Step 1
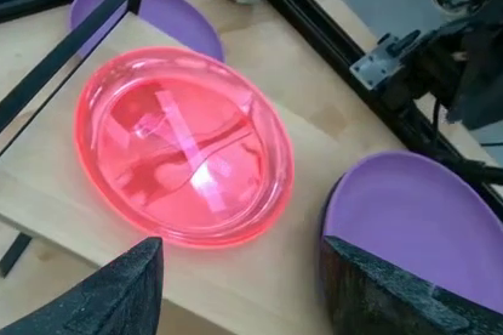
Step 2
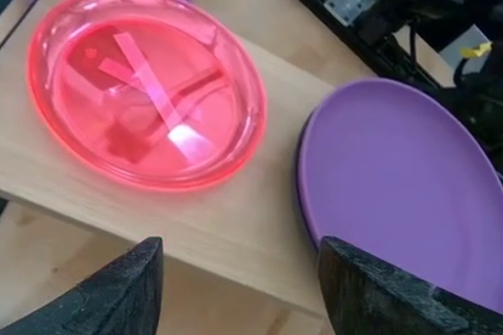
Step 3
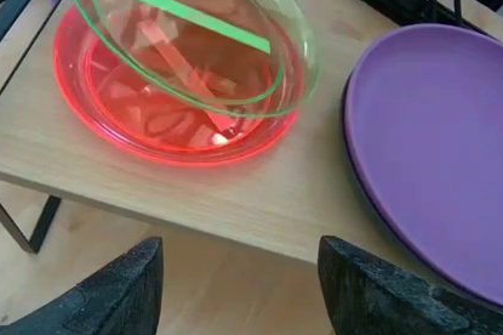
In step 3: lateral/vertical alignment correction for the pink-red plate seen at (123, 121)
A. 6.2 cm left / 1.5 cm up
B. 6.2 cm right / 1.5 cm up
A.

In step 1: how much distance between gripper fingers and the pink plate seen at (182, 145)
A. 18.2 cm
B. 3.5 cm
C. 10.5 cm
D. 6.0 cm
A.

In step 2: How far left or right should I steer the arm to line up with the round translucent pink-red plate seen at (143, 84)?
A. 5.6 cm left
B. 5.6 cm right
A.

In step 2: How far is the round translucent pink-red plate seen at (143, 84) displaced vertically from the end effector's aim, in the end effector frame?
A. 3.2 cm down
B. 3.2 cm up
B.

